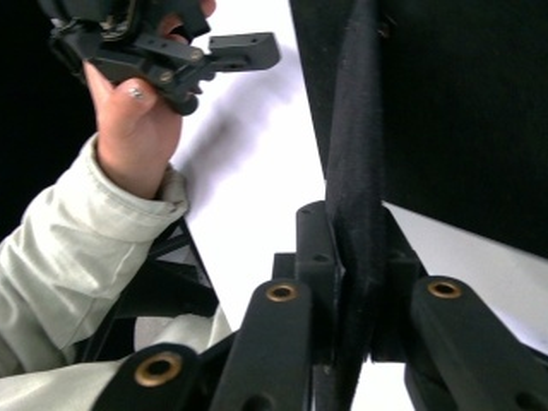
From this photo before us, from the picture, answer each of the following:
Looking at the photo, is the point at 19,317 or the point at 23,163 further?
the point at 23,163

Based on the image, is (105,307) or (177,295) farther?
(177,295)

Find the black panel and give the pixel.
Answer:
(543,129)

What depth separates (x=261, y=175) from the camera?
305mm

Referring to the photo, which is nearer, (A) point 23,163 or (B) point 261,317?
(B) point 261,317

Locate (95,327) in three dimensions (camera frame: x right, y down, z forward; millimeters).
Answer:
(-216, 149, 472)

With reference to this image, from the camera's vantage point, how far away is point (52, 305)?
0.439 meters

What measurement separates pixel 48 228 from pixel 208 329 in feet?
0.649

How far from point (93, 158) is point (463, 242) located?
0.315 m

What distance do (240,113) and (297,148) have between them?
10.0 cm

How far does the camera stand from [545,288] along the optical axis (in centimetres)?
14.1

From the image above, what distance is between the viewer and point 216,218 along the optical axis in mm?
342

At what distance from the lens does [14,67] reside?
1072mm

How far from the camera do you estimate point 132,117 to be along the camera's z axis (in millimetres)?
279

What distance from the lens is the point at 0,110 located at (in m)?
1.152

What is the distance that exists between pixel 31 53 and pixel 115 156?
95.7cm

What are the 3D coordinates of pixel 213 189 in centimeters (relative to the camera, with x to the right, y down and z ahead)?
(-5.6, -1.5, 36.0)

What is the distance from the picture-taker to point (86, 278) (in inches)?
16.58
